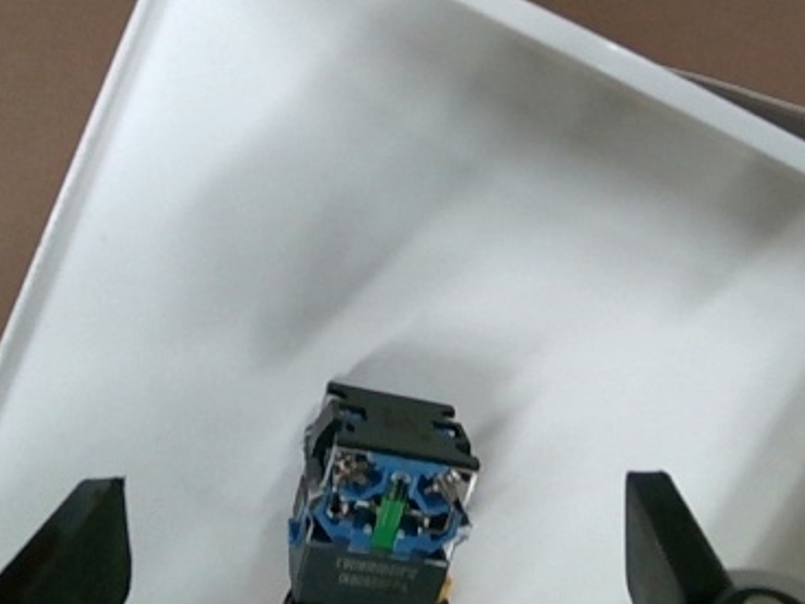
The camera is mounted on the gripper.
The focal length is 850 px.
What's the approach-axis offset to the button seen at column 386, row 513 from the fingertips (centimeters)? 1.6 cm
